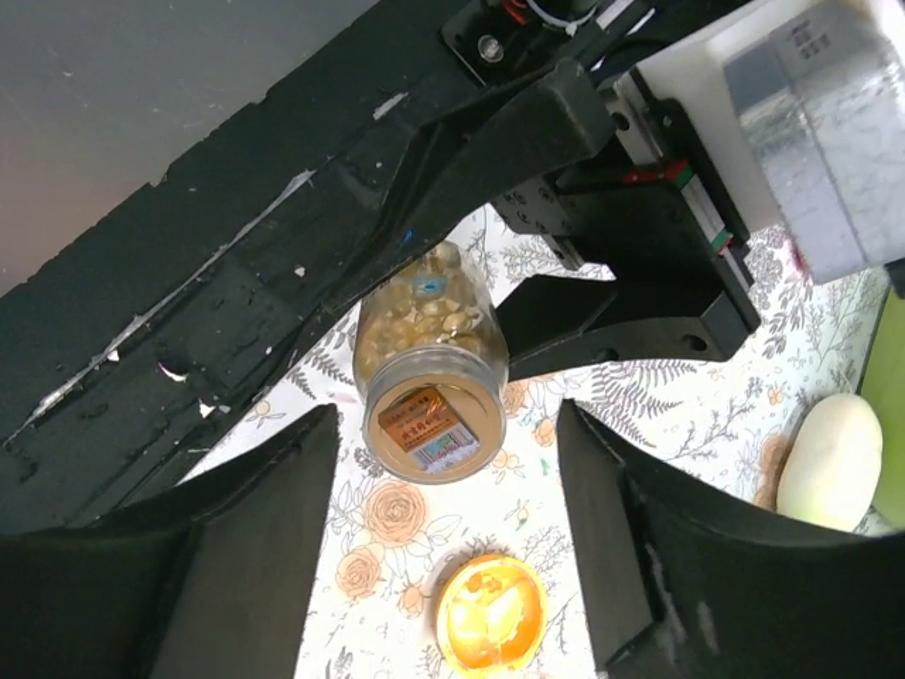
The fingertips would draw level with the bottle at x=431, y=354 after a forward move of 15 millimetres.
